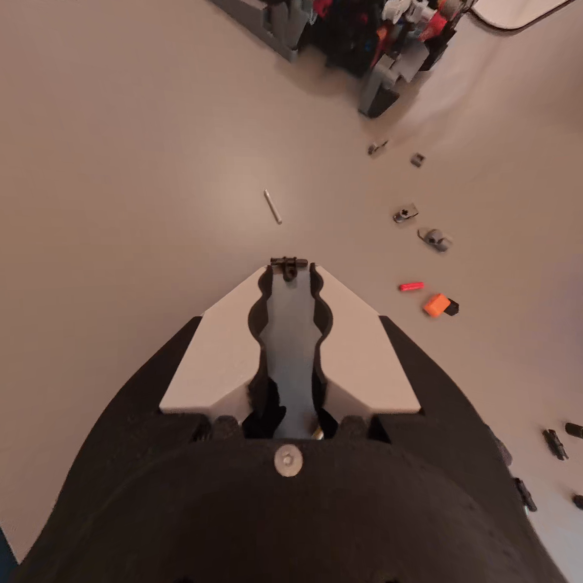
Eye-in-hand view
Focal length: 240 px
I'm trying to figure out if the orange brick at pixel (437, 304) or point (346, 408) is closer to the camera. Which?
point (346, 408)
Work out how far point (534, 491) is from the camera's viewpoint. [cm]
14.4
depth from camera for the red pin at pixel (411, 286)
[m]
0.158
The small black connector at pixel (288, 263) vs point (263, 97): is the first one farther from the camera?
Nope.
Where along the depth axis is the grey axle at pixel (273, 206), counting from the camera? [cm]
16.3
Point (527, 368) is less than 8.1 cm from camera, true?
Nope.
